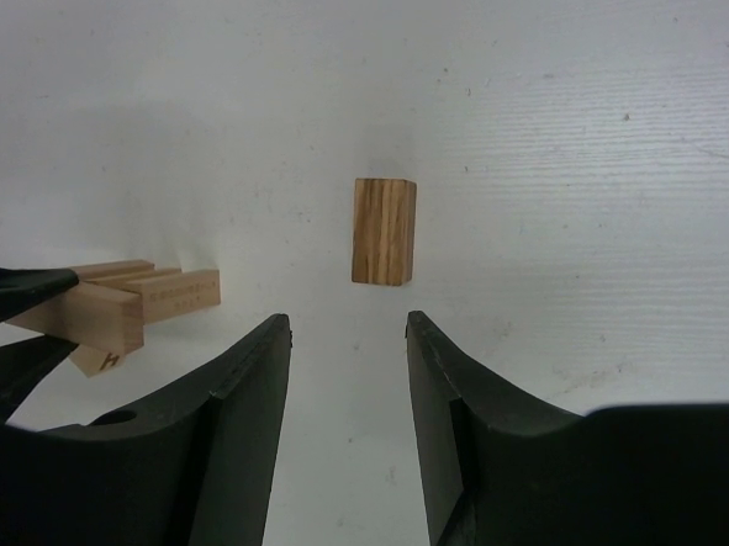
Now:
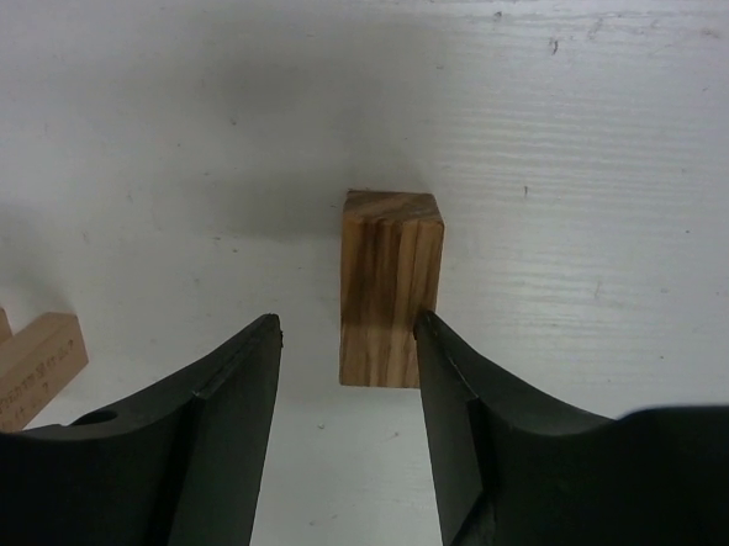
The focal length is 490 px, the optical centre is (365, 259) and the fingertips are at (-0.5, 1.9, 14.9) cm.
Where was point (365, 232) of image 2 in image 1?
[366, 185]
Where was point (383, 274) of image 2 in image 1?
[375, 209]
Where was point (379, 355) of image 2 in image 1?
[373, 259]
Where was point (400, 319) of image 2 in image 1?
[384, 236]
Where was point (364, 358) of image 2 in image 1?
[365, 261]
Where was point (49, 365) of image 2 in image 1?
[202, 287]
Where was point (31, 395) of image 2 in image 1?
[190, 298]
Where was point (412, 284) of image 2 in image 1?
[390, 213]
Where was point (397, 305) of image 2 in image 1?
[382, 227]
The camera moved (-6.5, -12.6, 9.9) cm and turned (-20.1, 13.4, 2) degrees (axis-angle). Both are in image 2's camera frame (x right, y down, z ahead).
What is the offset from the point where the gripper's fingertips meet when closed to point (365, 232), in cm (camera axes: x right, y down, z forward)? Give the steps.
In image 1: (366, 185)
Lens distortion: small
Corrected for the turn = (366, 185) rotated by (20.1, -13.4, -2) degrees = (234, -13)
Disparity in y = -13 − 232 = -245 px
Pixels from centre = -13 − 259 = -272 px
Depth = (focal length × move down − pixels from centre × move ahead) ÷ disparity = (490 × (-12.6) − (-272) × 9.9) ÷ (-245) = (-6174 − (-2692.8)) ÷ (-245) = -3481.2 ÷ (-245) = 14.2 cm
Right of the camera = (x − centre x) × depth ÷ focal length = (365 − 365) × 14.2 ÷ 490 = 0.0 cm
Down from the camera = (y − centre y) × depth ÷ focal length = (232 − 259) × 14.2 ÷ 490 = -0.8 cm
Offset = (right, down, depth) − fingertips = (0.0, -0.8, 14.2) − (-0.5, 1.9, 14.9) = (0.5, -2.7, -0.7) cm
Between the fingers? no
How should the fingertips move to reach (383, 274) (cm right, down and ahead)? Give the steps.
In image 1: (375, 209)
Lens distortion: small
Corrected for the turn = (375, 209) rotated by (20.1, -13.4, -2) degrees = (247, 18)
Disparity in y = 18 − 274 = -256 px
Pixels from centre = 18 − 259 = -241 px
Depth = (focal length × move down − pixels from centre × move ahead) ÷ disparity = (490 × (-12.6) − (-241) × 9.9) ÷ (-256) = (-6174 − (-2385.9)) ÷ (-256) = -3788.1 ÷ (-256) = 14.8 cm
Right of the camera = (x − centre x) × depth ÷ focal length = (383 − 365) × 14.8 ÷ 490 = 0.5 cm
Down from the camera = (y − centre y) × depth ÷ focal length = (274 − 259) × 14.8 ÷ 490 = 0.5 cm
Offset = (right, down, depth) − fingertips = (0.5, 0.5, 14.8) − (-0.5, 1.9, 14.9) = (1.0, -1.4, -0.1) cm
Between the fingers? maybe
